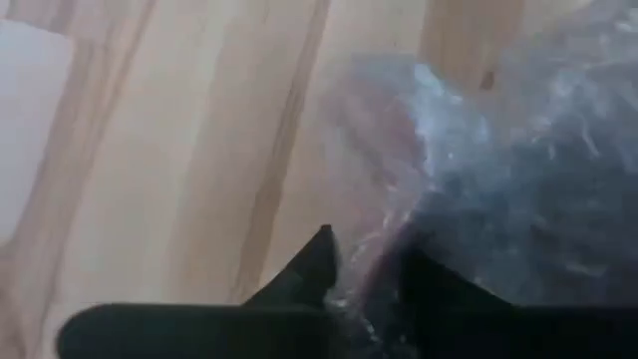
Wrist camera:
Find the distance between pixel (255,238) and the camera.
About 5.1 inches
Quick one: depth of pixel (429,279)?
About 2.6 inches
What is the distance between the camera and pixel (425,42)?
About 5.4 inches
Work out how far pixel (82,65) is from the camera's viewpoint.
About 4.8 inches
Is pixel (185,127) less than 10 inches from the camera?
Yes
depth of pixel (194,210)
About 5.0 inches
What distance separates pixel (141,15) from the camera?
About 4.9 inches
Estimate, in the real 3D scene, the distance from pixel (425,42) to pixel (141,15).
About 4.5 inches
